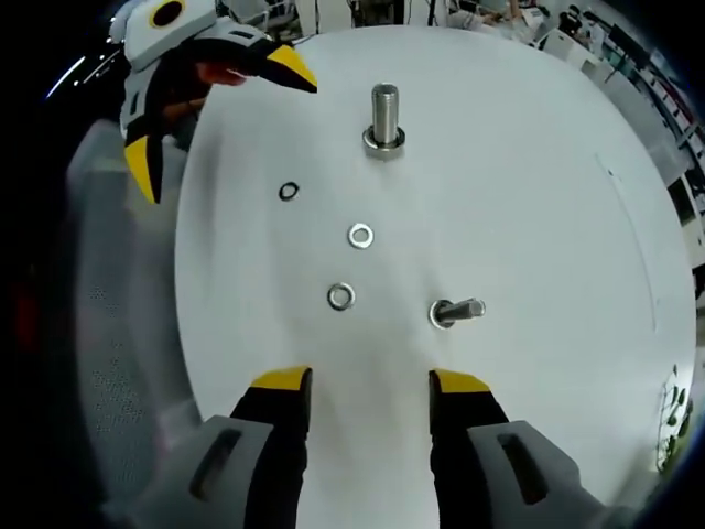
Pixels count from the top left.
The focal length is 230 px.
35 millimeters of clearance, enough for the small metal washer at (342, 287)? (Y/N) Y.
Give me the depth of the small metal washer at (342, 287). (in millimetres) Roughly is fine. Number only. 162
